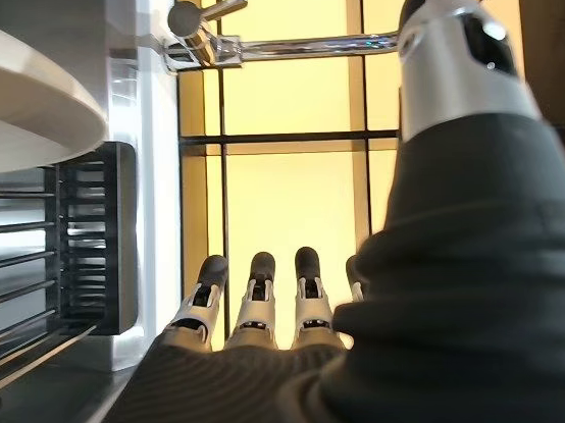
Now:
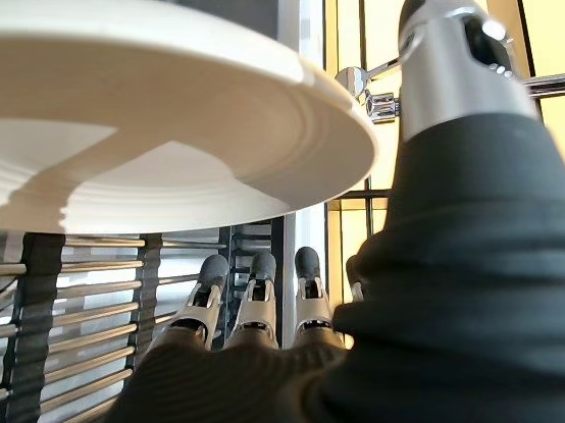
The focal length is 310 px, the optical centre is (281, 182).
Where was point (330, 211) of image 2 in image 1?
[187, 157]
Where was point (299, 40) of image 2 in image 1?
out of view
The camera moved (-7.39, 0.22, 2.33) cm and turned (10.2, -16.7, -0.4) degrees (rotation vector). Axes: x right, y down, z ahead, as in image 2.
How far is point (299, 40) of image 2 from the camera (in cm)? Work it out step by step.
Match in image 1: out of view, so can't triangulate
Estimated depth: about 41.6 cm
